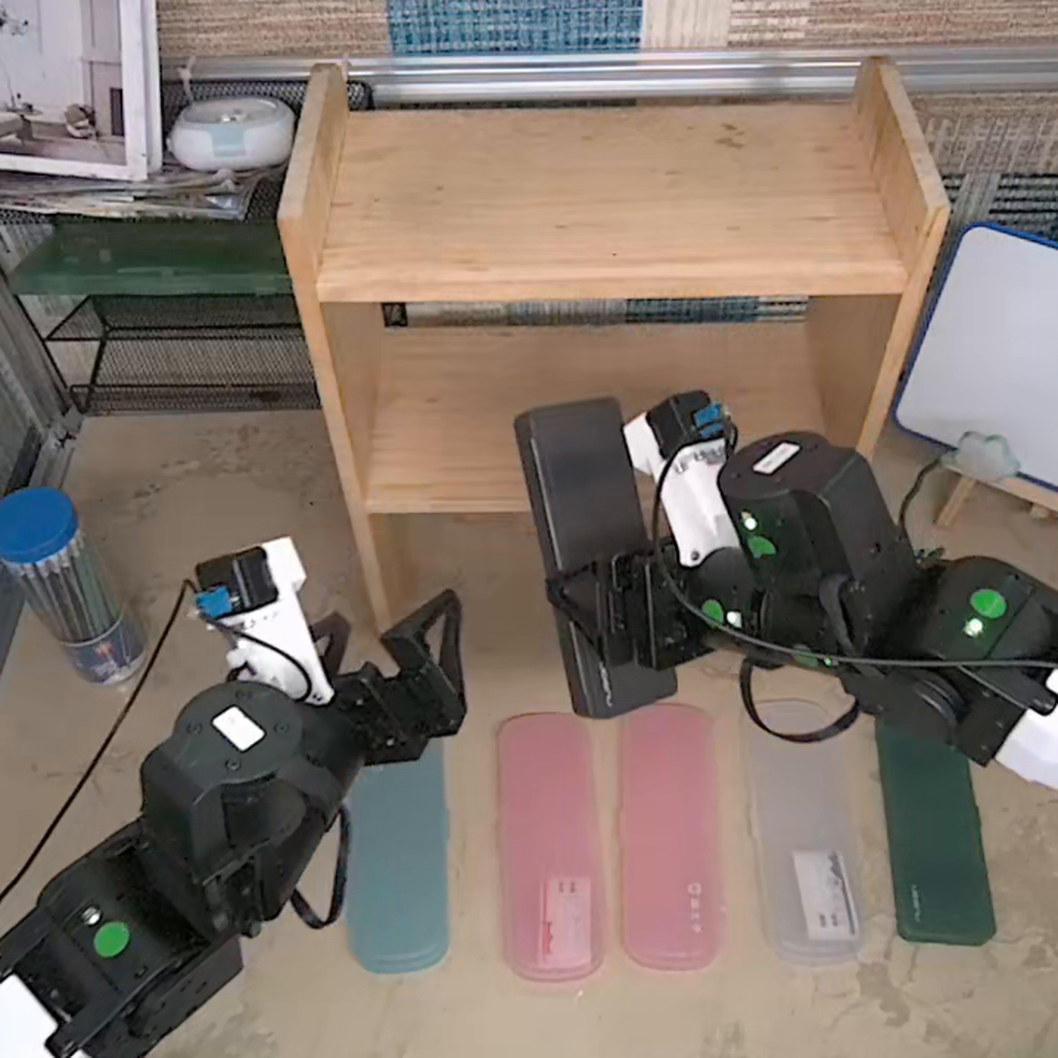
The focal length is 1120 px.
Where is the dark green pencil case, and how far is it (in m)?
(942, 890), 0.862 m
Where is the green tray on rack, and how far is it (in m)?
(75, 257), 1.010 m
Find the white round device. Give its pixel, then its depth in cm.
(227, 133), 87.6 cm
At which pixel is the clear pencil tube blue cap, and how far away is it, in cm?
(34, 532), 86.6 cm
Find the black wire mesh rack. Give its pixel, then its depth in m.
(114, 352), 1.200 m
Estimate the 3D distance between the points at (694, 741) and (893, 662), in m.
0.492
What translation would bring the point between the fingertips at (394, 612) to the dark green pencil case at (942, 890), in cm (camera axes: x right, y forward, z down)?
40.0, 16.4, 23.1
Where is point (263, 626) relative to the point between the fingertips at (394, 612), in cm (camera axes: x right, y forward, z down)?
-5.4, -10.7, -0.3
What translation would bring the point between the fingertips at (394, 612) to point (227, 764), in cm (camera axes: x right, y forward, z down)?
-4.3, -21.0, 4.5
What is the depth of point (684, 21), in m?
0.946
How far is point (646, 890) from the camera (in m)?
0.877
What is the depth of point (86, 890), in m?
0.508
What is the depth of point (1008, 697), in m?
0.470
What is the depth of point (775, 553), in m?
0.525
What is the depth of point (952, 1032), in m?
0.824
